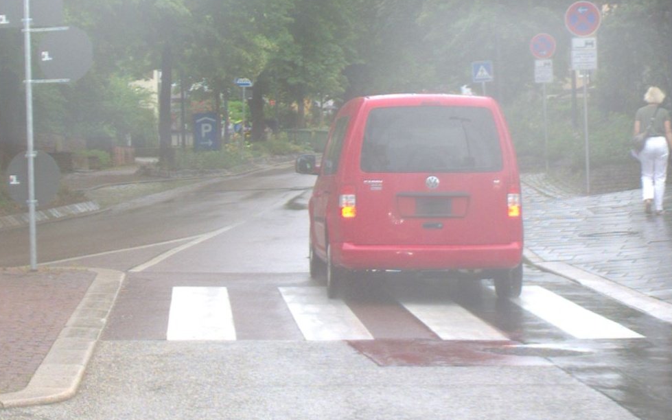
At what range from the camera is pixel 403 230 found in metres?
20.0

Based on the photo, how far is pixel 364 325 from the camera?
60.5 ft

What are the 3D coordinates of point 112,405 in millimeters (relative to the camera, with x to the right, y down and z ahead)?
(-1286, 1115, 13511)

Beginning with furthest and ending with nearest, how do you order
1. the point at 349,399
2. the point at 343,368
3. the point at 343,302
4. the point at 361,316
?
the point at 343,302, the point at 361,316, the point at 343,368, the point at 349,399

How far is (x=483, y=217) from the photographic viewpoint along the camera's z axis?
65.5ft

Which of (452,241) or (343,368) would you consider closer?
(343,368)

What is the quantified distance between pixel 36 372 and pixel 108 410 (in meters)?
0.88

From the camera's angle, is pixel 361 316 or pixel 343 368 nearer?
pixel 343 368

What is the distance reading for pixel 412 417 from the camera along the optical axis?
1268 centimetres

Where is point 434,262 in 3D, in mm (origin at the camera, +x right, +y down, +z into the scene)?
(834, 442, 19965)

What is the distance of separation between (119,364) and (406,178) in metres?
5.04

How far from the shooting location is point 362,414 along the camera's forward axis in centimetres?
1323

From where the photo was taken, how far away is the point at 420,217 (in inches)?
789

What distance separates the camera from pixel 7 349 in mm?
16301

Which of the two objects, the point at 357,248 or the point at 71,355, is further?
the point at 357,248

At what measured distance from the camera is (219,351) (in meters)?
16.4

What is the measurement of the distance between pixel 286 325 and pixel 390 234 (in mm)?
1898

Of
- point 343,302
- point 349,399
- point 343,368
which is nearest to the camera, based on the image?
point 349,399

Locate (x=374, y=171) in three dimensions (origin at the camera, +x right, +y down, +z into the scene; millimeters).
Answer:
(330, -323, 20067)

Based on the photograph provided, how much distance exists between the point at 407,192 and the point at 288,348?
3.65 meters

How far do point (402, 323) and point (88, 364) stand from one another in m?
4.99

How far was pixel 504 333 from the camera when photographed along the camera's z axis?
1787cm

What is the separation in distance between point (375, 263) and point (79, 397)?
6805mm
